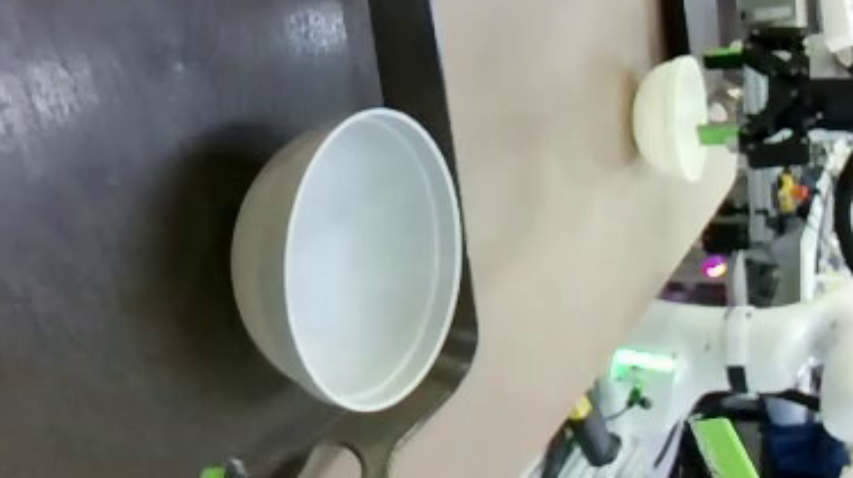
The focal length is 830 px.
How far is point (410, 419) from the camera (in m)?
0.382
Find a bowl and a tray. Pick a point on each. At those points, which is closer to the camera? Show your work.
Bowl: pixel (346, 245), depth ≈ 35.2 cm
Tray: pixel (56, 85), depth ≈ 24.2 cm
Depths: 24.2 < 35.2
Closer to the camera: tray
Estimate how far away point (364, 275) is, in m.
0.355
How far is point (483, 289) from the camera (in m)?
0.492
